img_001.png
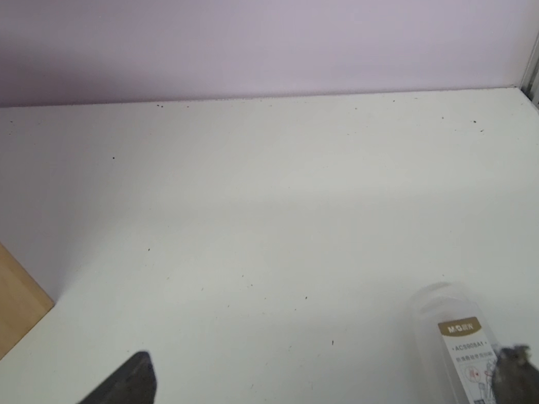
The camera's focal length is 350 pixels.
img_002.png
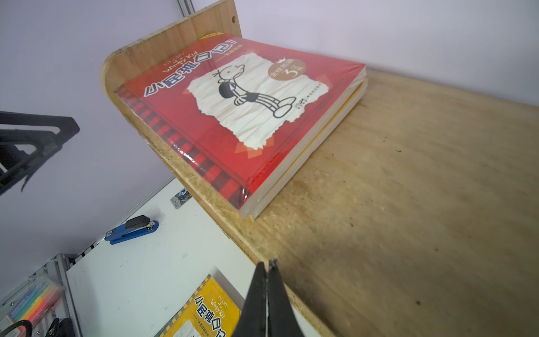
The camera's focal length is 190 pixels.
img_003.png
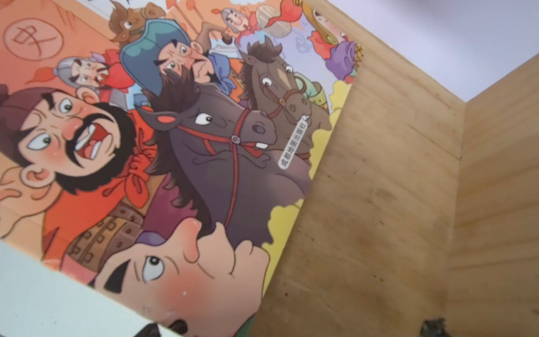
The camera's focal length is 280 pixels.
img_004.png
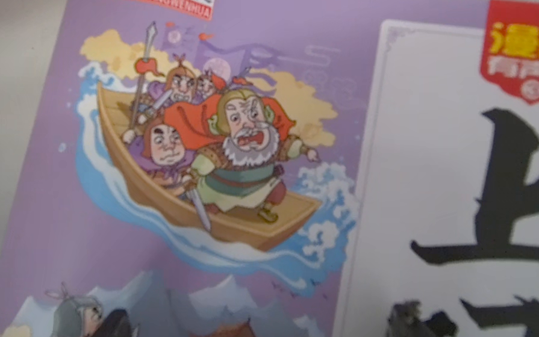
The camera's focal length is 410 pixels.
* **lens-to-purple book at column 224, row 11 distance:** 11 cm
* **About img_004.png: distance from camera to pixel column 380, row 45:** 10 cm
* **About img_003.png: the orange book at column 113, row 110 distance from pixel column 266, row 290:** 9 cm
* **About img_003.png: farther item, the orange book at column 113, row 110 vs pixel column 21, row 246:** the orange book at column 113, row 110
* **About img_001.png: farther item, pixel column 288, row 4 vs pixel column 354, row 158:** pixel column 288, row 4
